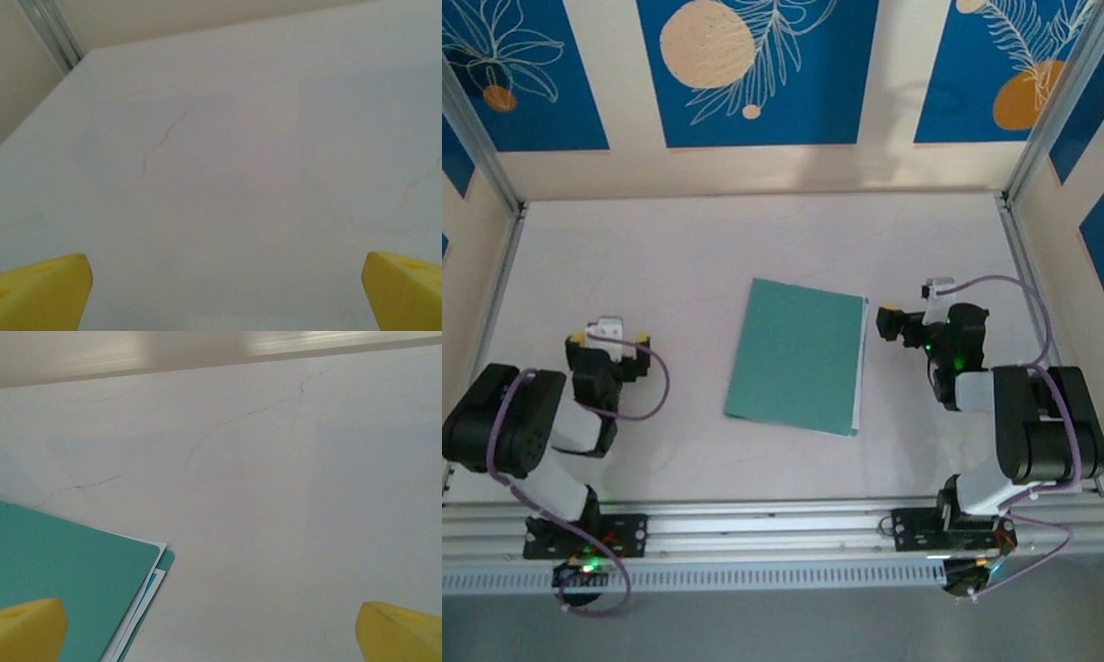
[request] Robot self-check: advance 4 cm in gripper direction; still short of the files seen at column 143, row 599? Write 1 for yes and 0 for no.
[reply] 1
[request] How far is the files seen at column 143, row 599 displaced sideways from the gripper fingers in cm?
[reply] Around 4.2 cm left.
